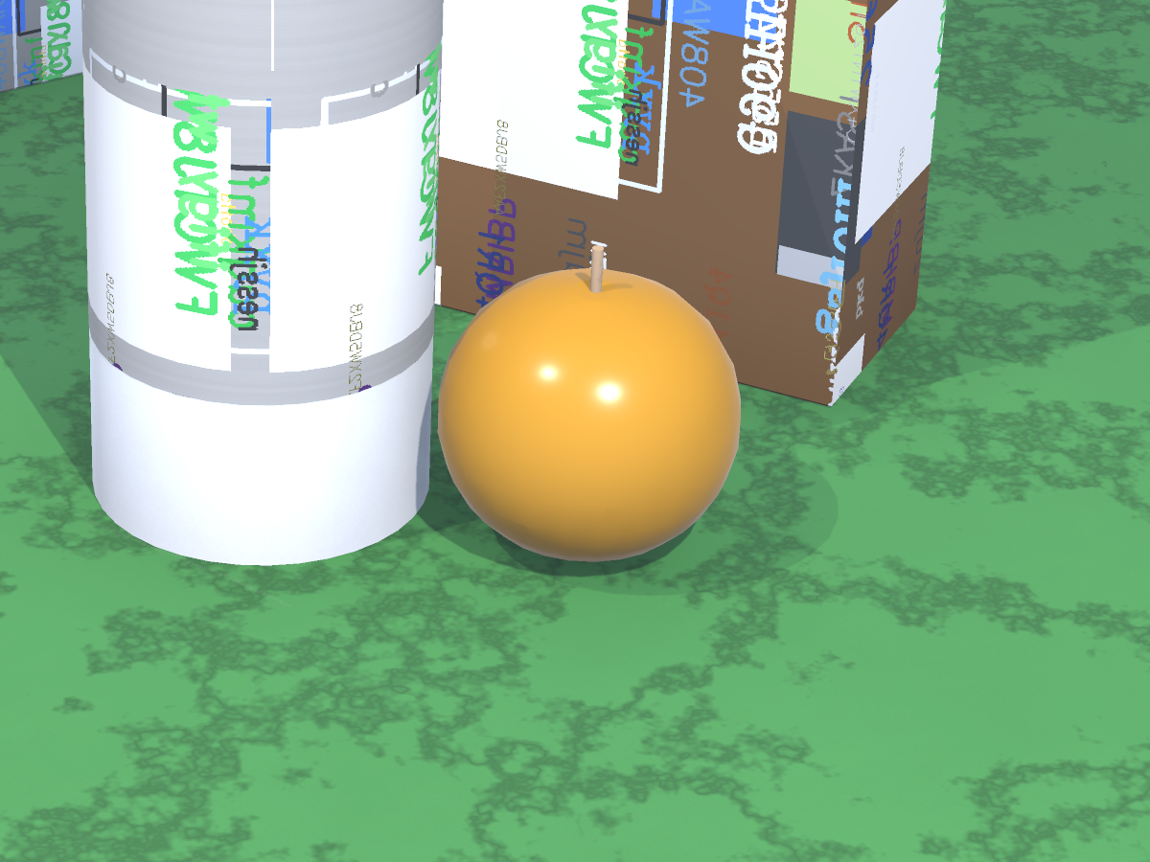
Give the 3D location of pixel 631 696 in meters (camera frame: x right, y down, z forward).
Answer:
(0.012, 0.055, 0.789)

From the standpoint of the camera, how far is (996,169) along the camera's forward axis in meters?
1.018

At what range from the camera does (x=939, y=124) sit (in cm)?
104.1

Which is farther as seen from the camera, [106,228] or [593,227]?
[593,227]

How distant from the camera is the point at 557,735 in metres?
0.776

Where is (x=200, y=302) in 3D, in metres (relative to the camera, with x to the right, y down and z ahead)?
(-0.078, -0.027, 0.797)

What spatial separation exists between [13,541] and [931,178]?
0.297 metres

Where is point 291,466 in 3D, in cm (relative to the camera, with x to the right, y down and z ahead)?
(-6.1, 0.8, 81.6)

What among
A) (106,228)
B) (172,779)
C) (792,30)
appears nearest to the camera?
(172,779)

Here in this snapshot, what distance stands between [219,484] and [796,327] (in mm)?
153

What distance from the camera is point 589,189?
0.901m

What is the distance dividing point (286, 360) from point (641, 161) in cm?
12.7

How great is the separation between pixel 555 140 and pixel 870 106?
7.8 centimetres

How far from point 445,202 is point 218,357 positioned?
13.2cm

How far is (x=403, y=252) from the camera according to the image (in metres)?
0.808

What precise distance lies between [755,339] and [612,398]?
109 mm

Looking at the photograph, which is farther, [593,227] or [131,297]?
[593,227]

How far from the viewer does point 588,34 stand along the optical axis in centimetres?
88.3

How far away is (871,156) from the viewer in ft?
2.885

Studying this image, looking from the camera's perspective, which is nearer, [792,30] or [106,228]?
[106,228]

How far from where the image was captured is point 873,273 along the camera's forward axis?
904 mm

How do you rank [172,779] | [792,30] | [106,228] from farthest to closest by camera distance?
[792,30] → [106,228] → [172,779]

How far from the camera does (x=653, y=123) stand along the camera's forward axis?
886 millimetres
